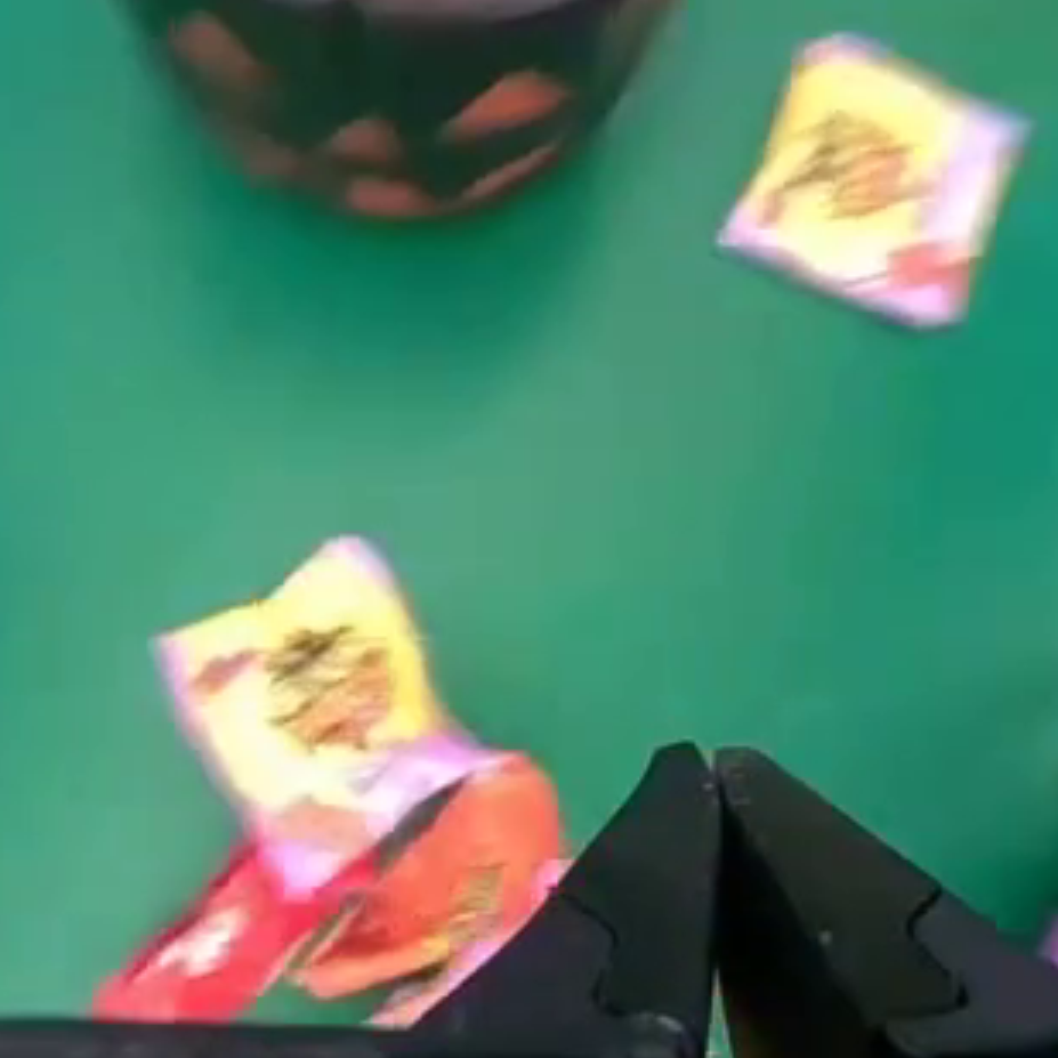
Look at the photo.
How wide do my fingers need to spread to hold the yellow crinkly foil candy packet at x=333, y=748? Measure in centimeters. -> 6.5 centimeters
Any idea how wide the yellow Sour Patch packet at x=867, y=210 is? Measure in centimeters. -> 8.3 centimeters
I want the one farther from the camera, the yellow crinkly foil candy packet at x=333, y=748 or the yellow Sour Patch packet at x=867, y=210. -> The yellow Sour Patch packet
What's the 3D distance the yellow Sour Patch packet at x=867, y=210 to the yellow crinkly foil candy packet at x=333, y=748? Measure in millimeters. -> 250 millimeters
